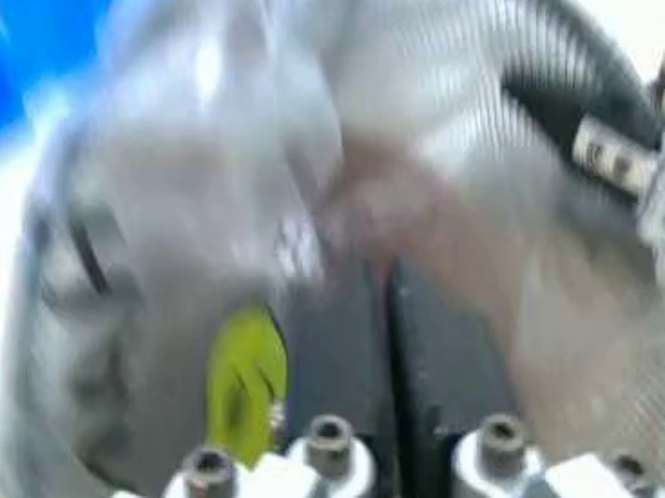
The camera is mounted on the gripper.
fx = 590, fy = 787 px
What depth does the camera see the spot at pixel (558, 136) at?
1. 38.7 centimetres 2. 14.1 centimetres 3. 8.5 centimetres 4. 23.4 centimetres
Answer: 4
Find the distance between the spot at pixel (558, 136) and the spot at pixel (655, 154).
1. 2.2 centimetres 2. 3.4 centimetres 3. 1.5 centimetres
Answer: 2
depth of the spot at pixel (577, 55)
1. 22.1 centimetres 2. 39.3 centimetres
Answer: 1
distance from the spot at pixel (620, 171) to the spot at pixel (627, 109)?
1. 8.1 centimetres 2. 17.4 centimetres 3. 1.7 centimetres 4. 3.7 centimetres
Answer: 3
I want to know how far the spot at pixel (627, 109) is from the camera.
1. 22.3 centimetres 2. 12.2 centimetres 3. 6.7 centimetres
Answer: 1
Estimate how far the spot at pixel (577, 55) lies from the spot at pixel (664, 172) in the physical scene.
1. 6.3 centimetres 2. 4.5 centimetres
Answer: 2
